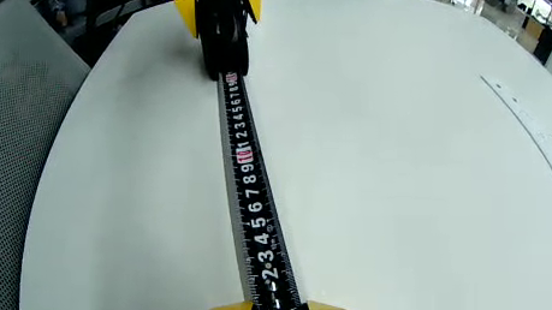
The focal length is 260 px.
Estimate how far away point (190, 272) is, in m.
0.141
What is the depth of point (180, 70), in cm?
25.8
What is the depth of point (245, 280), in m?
0.128
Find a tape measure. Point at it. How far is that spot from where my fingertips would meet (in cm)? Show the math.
Where the fingertips would meet: at (278, 301), depth ≈ 12.5 cm
Tape measure: at (257, 232), depth ≈ 13.9 cm
Forward = object depth - fingertip depth = 13.9 - 12.5 = 1.4 cm
Right of the fingertips ≈ -1.1 cm
Down from the fingertips ≈ -3.6 cm
Straight-line distance = √(forward² + right² + down²) = √(1.4² + (-1.1)² + (-3.6)²) = 4.0 cm
